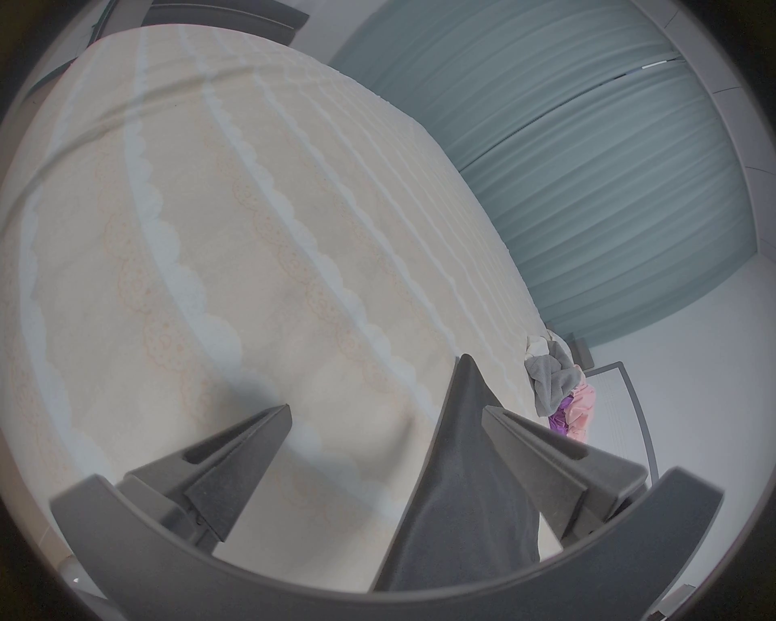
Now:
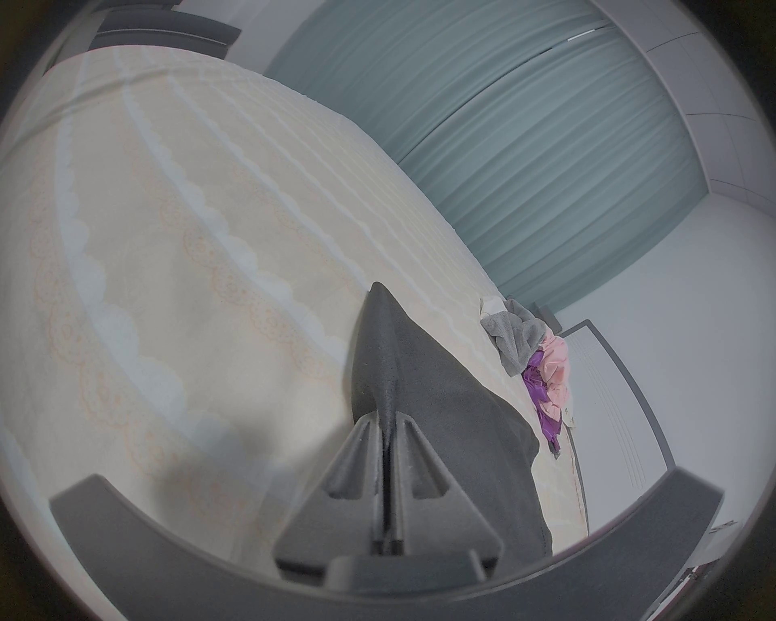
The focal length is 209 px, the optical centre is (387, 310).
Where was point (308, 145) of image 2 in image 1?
[400, 176]
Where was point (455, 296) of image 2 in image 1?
[509, 341]
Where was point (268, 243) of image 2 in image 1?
[395, 324]
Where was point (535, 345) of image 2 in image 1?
[568, 391]
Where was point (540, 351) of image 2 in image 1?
[570, 396]
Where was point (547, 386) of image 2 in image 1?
[568, 428]
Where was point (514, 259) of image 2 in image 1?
[561, 286]
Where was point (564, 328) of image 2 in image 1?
[596, 365]
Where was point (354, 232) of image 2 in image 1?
[446, 292]
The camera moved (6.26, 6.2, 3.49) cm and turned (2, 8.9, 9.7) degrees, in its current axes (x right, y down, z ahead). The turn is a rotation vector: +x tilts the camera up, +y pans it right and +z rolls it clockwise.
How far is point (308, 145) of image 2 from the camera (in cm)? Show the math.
Same point in image 1: (400, 176)
Lens distortion: too large to triangulate
Depth ≈ 26.5 cm
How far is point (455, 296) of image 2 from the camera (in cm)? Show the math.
Same point in image 1: (509, 341)
Lens distortion: too large to triangulate
Depth ≈ 36.7 cm
